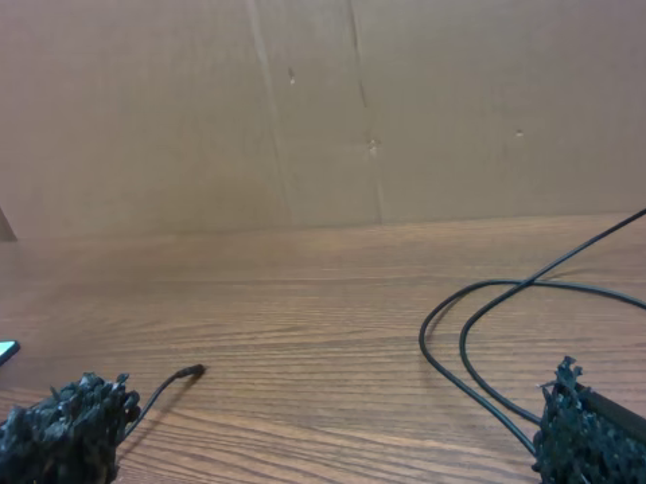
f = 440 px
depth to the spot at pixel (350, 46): 22 inches
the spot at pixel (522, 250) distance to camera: 20 inches
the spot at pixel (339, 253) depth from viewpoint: 23 inches
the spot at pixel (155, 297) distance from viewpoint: 23 inches
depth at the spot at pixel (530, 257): 19 inches
